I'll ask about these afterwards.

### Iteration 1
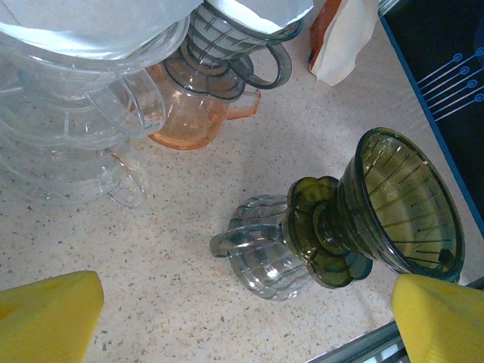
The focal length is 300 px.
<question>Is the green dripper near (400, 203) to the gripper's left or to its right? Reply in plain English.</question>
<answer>That's right.</answer>

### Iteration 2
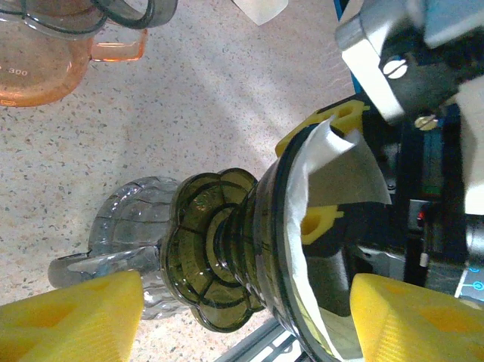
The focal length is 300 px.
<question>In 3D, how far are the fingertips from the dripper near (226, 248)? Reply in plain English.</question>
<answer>The fingertips are 60mm from the dripper near (226, 248).</answer>
